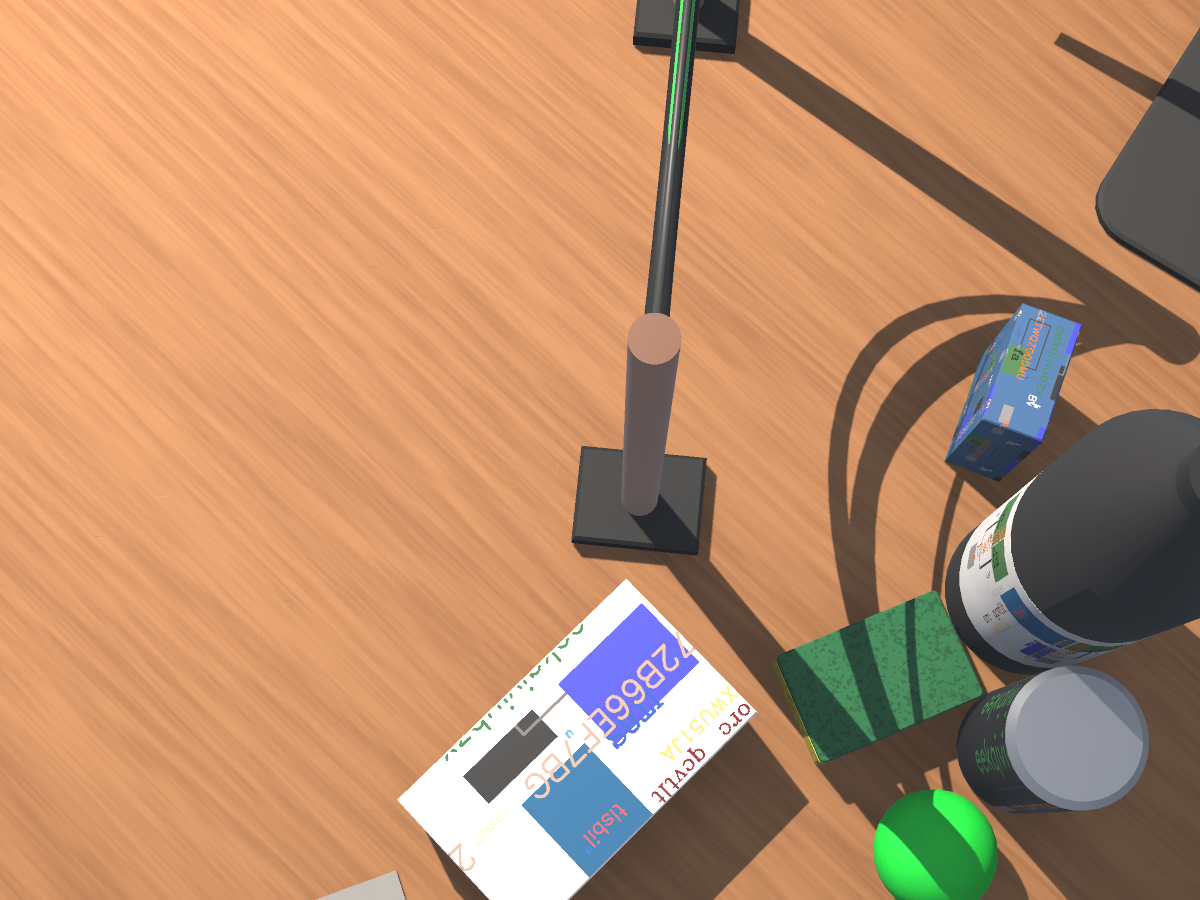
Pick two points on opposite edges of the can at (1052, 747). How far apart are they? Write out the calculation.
Real size ~ 6.4 cm
Opposite edges: (1048, 670), (1056, 811)
Size in pixels = sqrt((1056 - 1048)**2 + (811 - 670)**2) = 141 px
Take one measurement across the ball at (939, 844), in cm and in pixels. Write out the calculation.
Real size ~ 5.9 cm
Opposite edges: (874, 844), (996, 844)
Size in pixels = 996 - 874 = 122 px
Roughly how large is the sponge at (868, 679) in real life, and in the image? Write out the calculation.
Real size ~ 9.5 cm
Opposite edges: (793, 712), (960, 641)
Size in pixels = sqrt((960 - 793)**2 + (712 - 641)**2) = 181 px
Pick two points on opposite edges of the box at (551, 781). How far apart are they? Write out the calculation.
Real size ~ 15.6 cm
Opposite edges: (462, 870), (691, 645)
Size in pixels = sqrt((691 - 462)**2 + (870 - 645)**2) = 321 px
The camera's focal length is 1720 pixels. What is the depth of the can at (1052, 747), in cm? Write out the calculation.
Depth = focal length * real size / size in pixels = 1720 * 6.4 / 141 = 78.1 cm
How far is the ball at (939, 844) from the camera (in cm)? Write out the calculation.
Depth = focal length * real size / size in pixels = 1720 * 5.9 / 122 = 83.2 cm
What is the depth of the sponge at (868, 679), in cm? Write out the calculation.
Depth = focal length * real size / size in pixels = 1720 * 9.5 / 181 = 90.3 cm
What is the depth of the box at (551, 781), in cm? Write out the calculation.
Depth = focal length * real size / size in pixels = 1720 * 15.6 / 321 = 83.6 cm
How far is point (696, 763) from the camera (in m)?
0.844
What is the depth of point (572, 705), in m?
0.851
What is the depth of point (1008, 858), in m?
0.895
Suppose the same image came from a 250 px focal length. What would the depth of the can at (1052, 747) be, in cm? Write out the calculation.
Depth = focal length * real size / size in pixels = 250 * 6.4 / 141 = 11.3 cm
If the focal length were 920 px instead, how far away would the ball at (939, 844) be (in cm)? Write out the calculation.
Depth = focal length * real size / size in pixels = 920 * 5.9 / 122 = 44.5 cm
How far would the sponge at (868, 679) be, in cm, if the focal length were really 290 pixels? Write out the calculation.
Depth = focal length * real size / size in pixels = 290 * 9.5 / 181 = 15.2 cm
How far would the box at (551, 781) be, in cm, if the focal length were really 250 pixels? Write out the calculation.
Depth = focal length * real size / size in pixels = 250 * 15.6 / 321 = 12.1 cm
